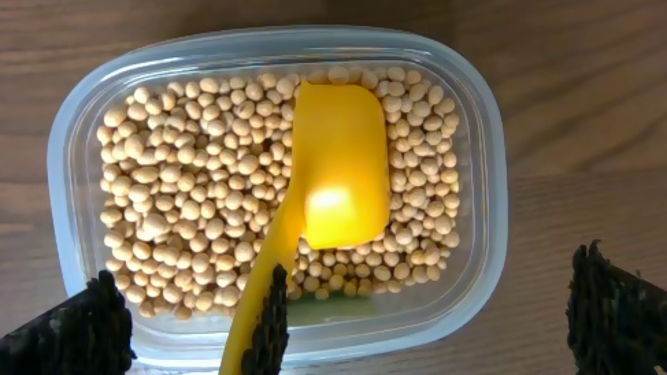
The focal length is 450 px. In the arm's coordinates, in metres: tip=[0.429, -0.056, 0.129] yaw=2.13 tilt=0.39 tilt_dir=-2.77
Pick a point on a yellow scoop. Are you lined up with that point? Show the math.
Yellow scoop: pixel (334, 204)
Where the gripper would land: (323, 240)
Error right in the picture ≈ 0.003 m
Error up in the picture ≈ 0.015 m
Picture right, in the arm's axes = (cos(yaw), sin(yaw)) = (cos(2.13), sin(2.13)) = (-0.531, 0.848)
Picture up, in the arm's axes = (-sin(yaw), cos(yaw)) = (-0.848, -0.531)
Move = error right * picture right + error up * picture up = 0.003 * (-0.531, 0.848) + 0.015 * (-0.848, -0.531) = (-0.014, -0.005) m
New position = tip + move = (0.429, -0.056) + (-0.014, -0.005) = (0.415, -0.061) m
Length of the move = sqrt((-0.014)^2 + (-0.005)^2) = 0.015 m
Lined up (within 0.02 m)? 0.015 < 0.02, so yes
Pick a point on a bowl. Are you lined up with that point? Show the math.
Bowl: pixel (354, 327)
Where the gripper would land: (323, 240)
Error right in the picture ≈ 0.012 m
Error up in the picture ≈ -0.034 m
Picture right, in the arm's axes = (cos(yaw), sin(yaw)) = (cos(2.13), sin(2.13)) = (-0.531, 0.848)
Picture up, in the arm's axes = (-sin(yaw), cos(yaw)) = (-0.848, -0.531)
Move = error right * picture right + error up * picture up = 0.012 * (-0.531, 0.848) + (-0.034) * (-0.848, -0.531) = (0.022, 0.028) m
New position = tip + move = (0.429, -0.056) + (0.022, 0.028) = (0.451, -0.028) m
Length of the move = sqrt(0.022^2 + 0.028^2) = 0.036 m
Lined up (within 0.02 m)? 0.036 >= 0.02, so no
